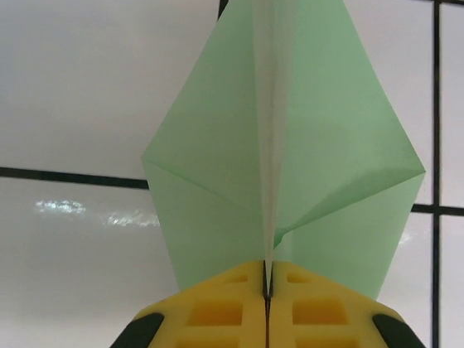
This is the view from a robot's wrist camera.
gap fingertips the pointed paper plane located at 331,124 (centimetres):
7
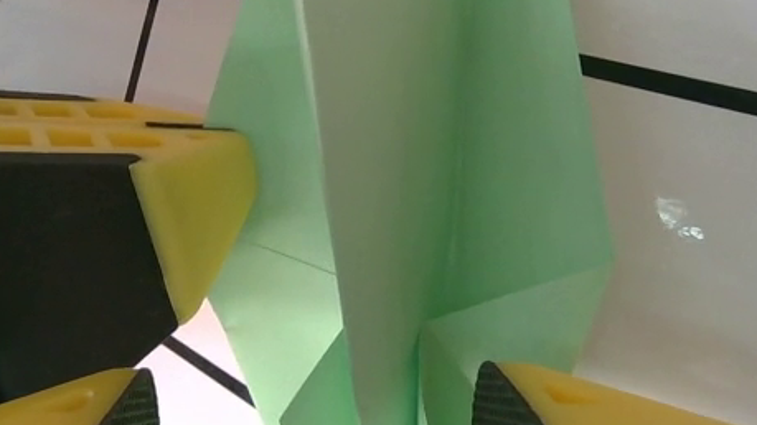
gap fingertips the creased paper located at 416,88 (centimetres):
6
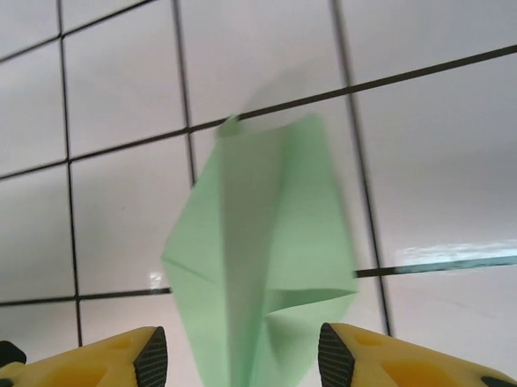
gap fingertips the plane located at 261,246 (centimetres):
11
